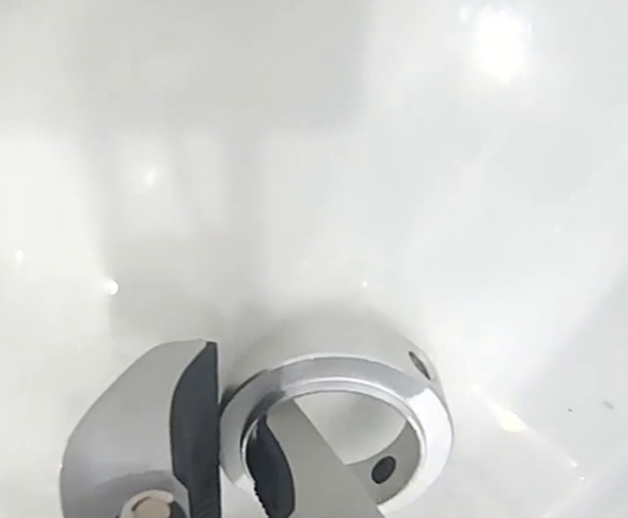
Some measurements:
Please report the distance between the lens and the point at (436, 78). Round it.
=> 4 inches
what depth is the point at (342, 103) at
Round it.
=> 4 inches
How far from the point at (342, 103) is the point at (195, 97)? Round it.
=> 1 inch
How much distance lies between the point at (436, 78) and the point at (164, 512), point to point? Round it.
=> 3 inches
